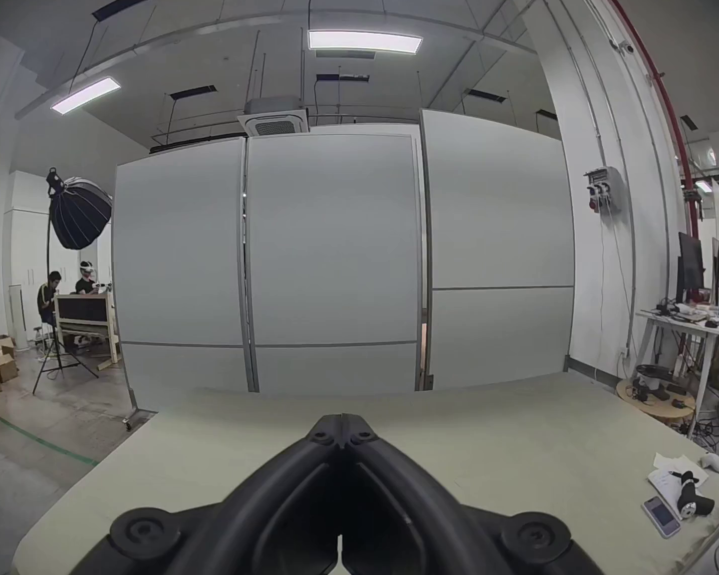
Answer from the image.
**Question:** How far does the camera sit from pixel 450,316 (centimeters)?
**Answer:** About 162.0 cm.

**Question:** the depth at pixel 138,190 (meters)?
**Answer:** 1.377 m, roughly.

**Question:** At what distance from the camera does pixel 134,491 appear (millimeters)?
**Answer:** 455 mm or so.

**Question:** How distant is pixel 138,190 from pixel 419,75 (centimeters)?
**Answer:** The distance is about 670.8 cm.

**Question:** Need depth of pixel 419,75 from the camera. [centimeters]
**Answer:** It's 551.6 cm away.

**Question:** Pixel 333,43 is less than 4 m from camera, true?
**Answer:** Yes

